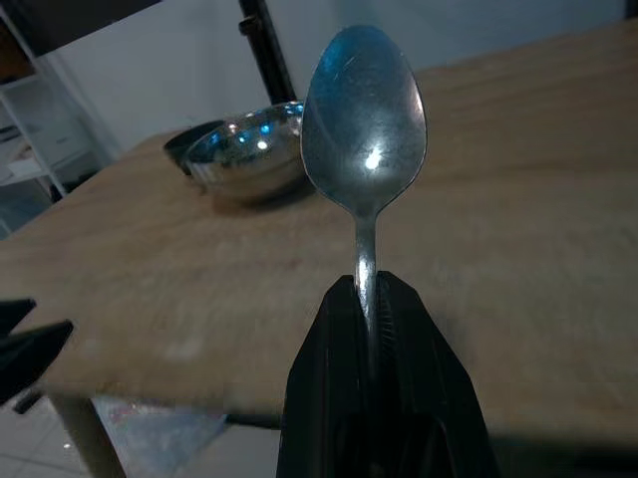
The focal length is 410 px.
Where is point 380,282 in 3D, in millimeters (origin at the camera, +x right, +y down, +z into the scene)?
(15, 12, 102)

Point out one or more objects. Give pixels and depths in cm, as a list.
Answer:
- spoon (366, 134): 12.0 cm

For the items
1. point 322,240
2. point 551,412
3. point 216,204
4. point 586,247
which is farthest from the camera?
point 216,204

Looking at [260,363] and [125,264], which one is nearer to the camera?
[260,363]

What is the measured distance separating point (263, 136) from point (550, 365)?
0.375 metres

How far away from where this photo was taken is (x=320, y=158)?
125 millimetres

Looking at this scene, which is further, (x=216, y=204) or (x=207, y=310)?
(x=216, y=204)

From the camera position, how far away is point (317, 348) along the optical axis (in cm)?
7.6

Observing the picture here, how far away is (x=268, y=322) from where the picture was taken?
0.273 m

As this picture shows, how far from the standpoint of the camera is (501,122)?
1.367 feet

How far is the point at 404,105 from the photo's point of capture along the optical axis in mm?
123

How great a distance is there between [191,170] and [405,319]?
0.384m

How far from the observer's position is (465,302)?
227mm

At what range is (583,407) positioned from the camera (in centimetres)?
16.5

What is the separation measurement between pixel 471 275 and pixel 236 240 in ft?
0.736

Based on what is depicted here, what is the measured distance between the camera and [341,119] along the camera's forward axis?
0.122m

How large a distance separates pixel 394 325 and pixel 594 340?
0.155 m

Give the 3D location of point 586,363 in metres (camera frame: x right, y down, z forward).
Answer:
(0.117, 0.057, 0.177)
